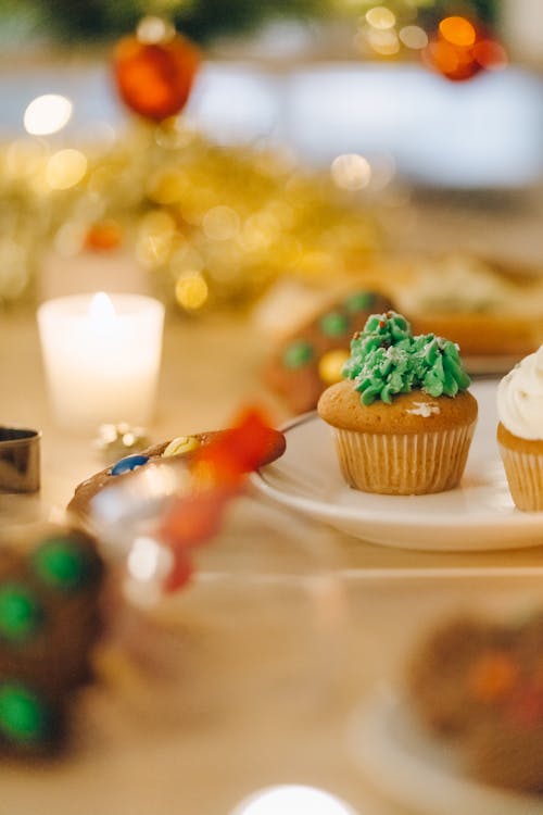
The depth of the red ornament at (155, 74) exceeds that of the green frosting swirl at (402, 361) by 360 millimetres.
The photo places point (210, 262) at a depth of 1347 millimetres.
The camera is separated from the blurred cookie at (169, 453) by 776 millimetres.
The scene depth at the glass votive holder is 1002 millimetres.
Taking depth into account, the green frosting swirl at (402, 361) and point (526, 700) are 223 millimetres apart.
